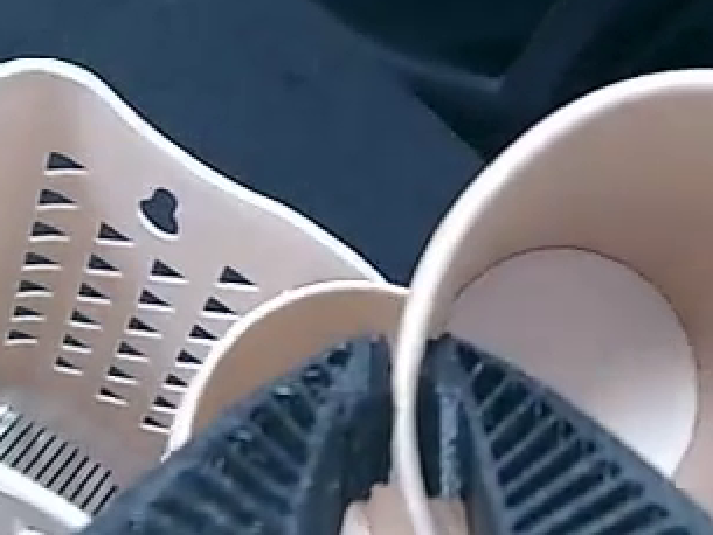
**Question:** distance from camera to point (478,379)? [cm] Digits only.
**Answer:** 12.3

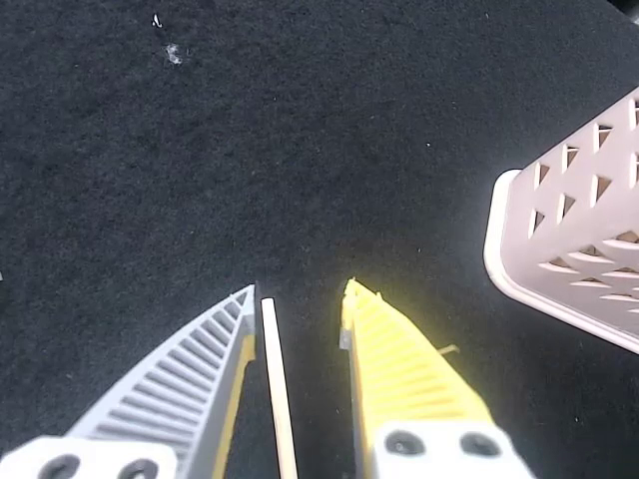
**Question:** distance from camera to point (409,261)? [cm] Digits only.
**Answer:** 20.9

